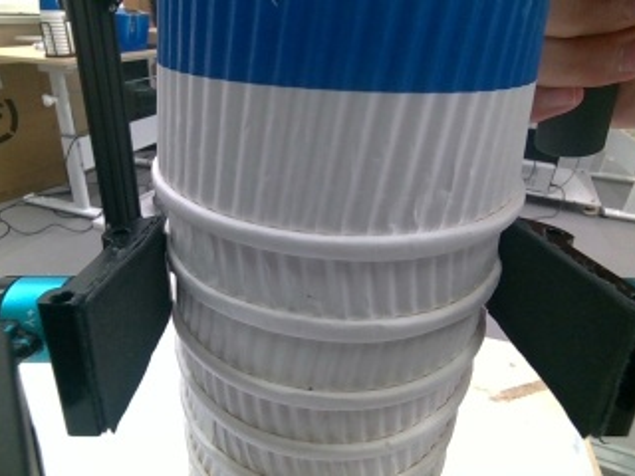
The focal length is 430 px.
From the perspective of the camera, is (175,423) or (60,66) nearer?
(175,423)

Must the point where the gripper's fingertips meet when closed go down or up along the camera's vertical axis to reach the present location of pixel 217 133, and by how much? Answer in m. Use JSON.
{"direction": "up", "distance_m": 0.022}

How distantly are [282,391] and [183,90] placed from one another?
2.12 inches

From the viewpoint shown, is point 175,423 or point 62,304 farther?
point 175,423

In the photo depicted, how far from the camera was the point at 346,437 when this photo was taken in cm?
8.2

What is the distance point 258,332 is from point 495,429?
38.0 centimetres

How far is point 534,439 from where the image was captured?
0.38 meters

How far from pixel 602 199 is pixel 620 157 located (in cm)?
34.1

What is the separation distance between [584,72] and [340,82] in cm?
13.3

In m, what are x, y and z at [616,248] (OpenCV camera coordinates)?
(1.412, 0.052, 2.118)

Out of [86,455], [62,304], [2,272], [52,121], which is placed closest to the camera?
[62,304]

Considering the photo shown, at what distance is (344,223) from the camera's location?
6.4 cm

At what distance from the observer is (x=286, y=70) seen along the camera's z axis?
0.187ft

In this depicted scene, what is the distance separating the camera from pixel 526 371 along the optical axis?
466 millimetres

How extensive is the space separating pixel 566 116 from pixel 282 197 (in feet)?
0.48

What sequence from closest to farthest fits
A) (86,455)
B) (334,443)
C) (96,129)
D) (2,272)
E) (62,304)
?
1. (62,304)
2. (334,443)
3. (86,455)
4. (96,129)
5. (2,272)

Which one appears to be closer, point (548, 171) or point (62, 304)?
point (62, 304)

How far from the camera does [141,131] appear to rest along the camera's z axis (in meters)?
2.18

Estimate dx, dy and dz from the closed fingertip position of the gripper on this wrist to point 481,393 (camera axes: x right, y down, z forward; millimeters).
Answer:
(152, 142, 306)

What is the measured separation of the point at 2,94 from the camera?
1926 mm

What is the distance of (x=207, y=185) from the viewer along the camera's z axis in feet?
0.22

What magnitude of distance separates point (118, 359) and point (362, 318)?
0.141ft

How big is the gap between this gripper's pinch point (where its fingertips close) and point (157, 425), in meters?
0.32

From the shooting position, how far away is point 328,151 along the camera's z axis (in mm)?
61

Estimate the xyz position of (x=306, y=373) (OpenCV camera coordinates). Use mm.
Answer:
(-2, 24, 75)

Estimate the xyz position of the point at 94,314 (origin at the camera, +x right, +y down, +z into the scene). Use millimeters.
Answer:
(-35, 12, 65)

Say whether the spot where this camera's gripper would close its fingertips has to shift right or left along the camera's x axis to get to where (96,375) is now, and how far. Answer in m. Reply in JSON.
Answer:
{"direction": "left", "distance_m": 0.039}
